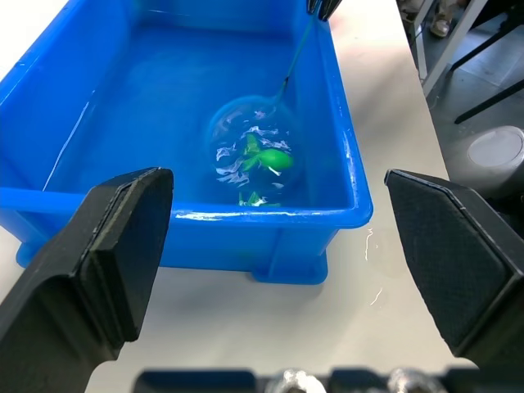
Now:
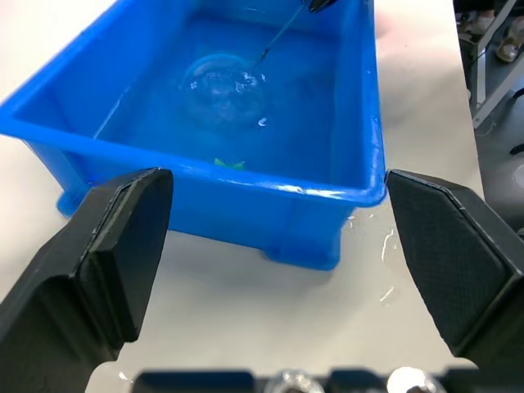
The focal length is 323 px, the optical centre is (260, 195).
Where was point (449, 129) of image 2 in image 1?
[409, 119]
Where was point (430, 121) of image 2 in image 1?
[390, 113]
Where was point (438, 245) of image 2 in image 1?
on the gripper
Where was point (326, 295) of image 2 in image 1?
[319, 307]
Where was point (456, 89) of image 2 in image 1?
[409, 77]
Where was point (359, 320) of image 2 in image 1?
[354, 328]
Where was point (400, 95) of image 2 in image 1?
[359, 89]
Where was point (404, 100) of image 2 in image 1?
[363, 93]
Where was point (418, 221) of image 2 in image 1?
on the gripper
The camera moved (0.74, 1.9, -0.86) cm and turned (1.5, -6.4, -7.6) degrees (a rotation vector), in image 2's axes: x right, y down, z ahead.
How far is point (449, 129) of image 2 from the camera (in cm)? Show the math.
Same point in image 1: (409, 119)
Lens distortion: small
With the camera's turn undone = (409, 119) rotated by (-1.5, 6.4, 7.6) degrees = (463, 147)
Shift in y = 147 - 129 = 18 px
Pixels from centre = 147 - 195 = -48 px
Depth = (focal length * move down - pixels from centre * move ahead) / shift = (323 * 1.9 - (-48) * (-0.86)) / 18 = (613.7 - 41.28) / 18 = 572.42 / 18 = 31.8 cm
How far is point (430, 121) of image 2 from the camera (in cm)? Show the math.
Same point in image 1: (390, 113)
Lens distortion: small
With the camera's turn undone = (390, 113) rotated by (-1.5, 6.4, 7.6) degrees = (443, 139)
Shift in y = 139 - 121 = 18 px
Pixels from centre = 139 - 195 = -56 px
Depth = (focal length * move down - pixels from centre * move ahead) / shift = (323 * 1.9 - (-56) * (-0.86)) / 18 = (613.7 - 48.16) / 18 = 565.54 / 18 = 31.4 cm
